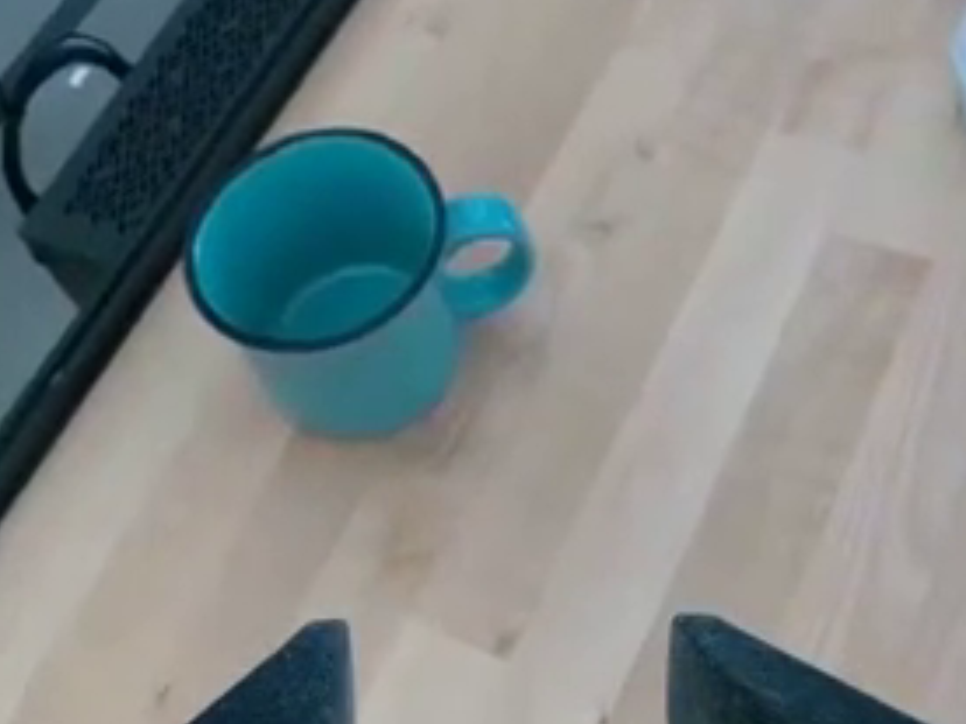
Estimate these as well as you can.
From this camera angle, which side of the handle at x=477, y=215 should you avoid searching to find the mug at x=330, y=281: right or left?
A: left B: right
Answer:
B
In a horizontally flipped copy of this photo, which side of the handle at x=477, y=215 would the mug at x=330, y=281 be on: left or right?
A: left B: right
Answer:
B
